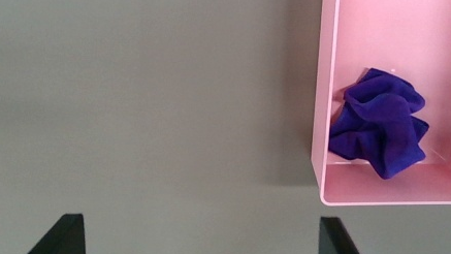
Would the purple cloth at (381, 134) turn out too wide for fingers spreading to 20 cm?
nope
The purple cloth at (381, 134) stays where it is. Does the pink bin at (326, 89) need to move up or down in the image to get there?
down
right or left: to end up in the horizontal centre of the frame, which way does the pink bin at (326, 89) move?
left
